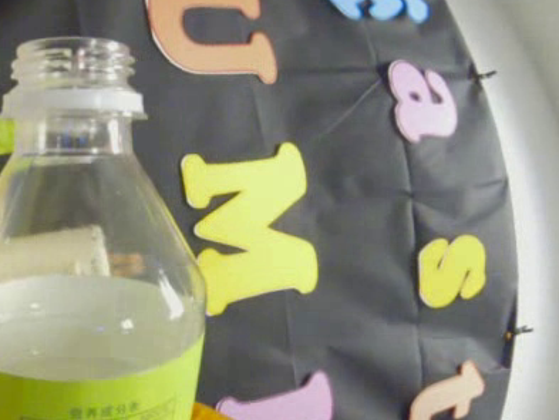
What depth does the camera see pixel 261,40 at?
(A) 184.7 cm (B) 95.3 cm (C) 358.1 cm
(B) 95.3 cm
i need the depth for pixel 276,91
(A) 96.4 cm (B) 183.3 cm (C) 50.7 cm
(A) 96.4 cm
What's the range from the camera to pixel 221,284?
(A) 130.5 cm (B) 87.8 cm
(B) 87.8 cm
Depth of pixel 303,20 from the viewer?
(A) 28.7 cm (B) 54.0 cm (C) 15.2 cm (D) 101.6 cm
(D) 101.6 cm
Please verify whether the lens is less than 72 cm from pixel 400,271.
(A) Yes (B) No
(B) No
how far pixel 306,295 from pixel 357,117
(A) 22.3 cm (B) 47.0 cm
(B) 47.0 cm
